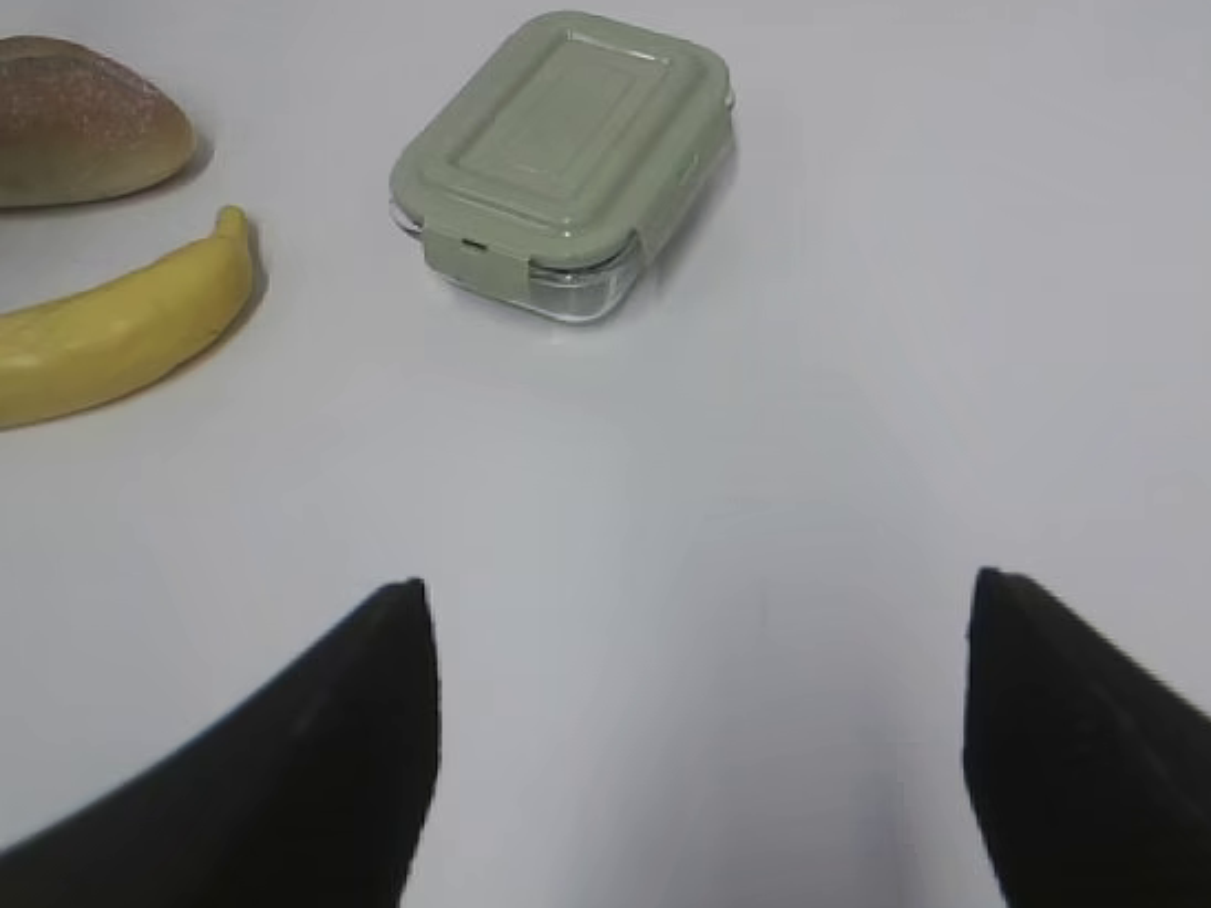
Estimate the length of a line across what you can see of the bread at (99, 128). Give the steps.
Real span ≈ 6.2 cm
Edges: (99, 54), (99, 202)
Apparent span = 202 − 54 = 148 px
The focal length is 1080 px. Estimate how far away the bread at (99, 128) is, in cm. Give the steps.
Distance = focal length × real span ÷ apparent span = 1080 × 6.2 ÷ 148 = 45.2 cm
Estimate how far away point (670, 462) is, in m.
0.402
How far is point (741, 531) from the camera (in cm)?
38.4
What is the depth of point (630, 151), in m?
0.417
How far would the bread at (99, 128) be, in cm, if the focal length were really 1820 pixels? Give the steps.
Distance = focal length × real span ÷ apparent span = 1820 × 6.2 ÷ 148 = 76.2 cm
